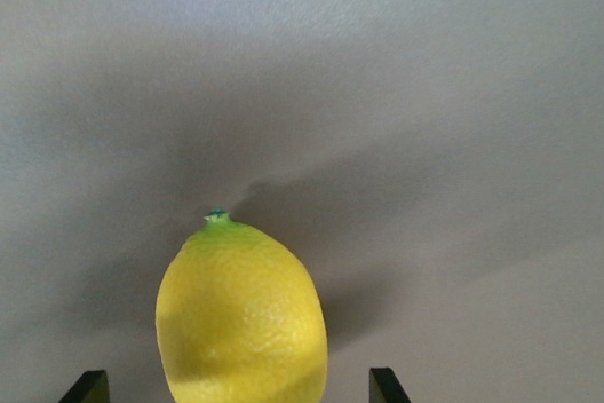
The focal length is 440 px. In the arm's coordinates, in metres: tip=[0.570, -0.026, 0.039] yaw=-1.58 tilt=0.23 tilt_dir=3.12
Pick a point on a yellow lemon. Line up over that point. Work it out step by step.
Yellow lemon: at (241, 332)
Where the gripper would land: (240, 374)
Error right in the image ~ 0.002 m
Error up in the image ~ 0.024 m
Image right, in the arm's axes = (cos(yaw), sin(yaw)) = (cos(-1.58), sin(-1.58)) = (-0.009, -1.000)
Image up, in the arm's axes = (-sin(yaw), cos(yaw)) = (1.000, -0.009)
Move = error right * image right + error up * image up = 0.002 * (-0.009, -1.000) + 0.024 * (1.000, -0.009) = (0.024, -0.002) m
Goal = tip + move = (0.570, -0.026) + (0.024, -0.002) = (0.594, -0.028) m
Length of the move = sqrt(0.024**2 + (-0.002)**2) = 0.024 m
Already lined up (within 0.02 m)? 0.024 >= 0.02, so no
